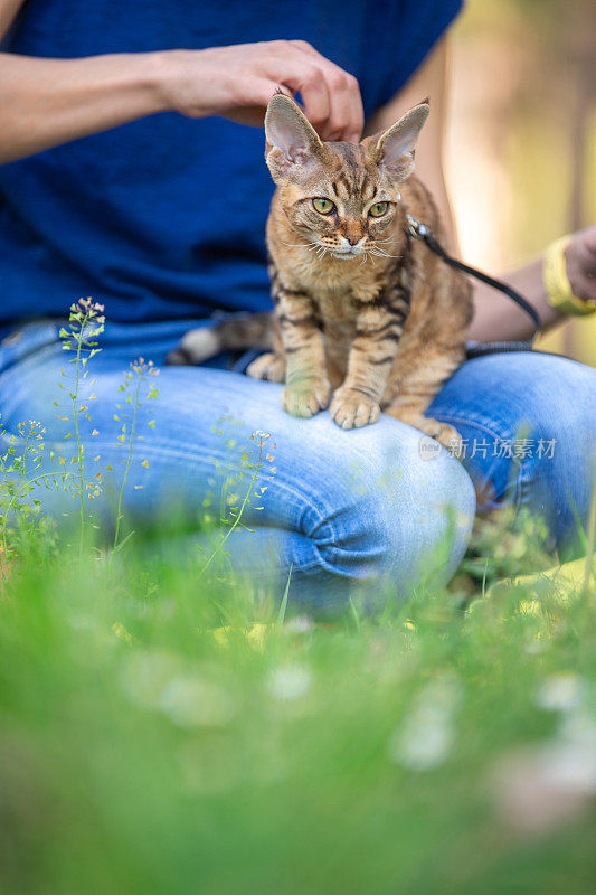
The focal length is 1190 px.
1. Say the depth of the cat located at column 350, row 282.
94.5 centimetres
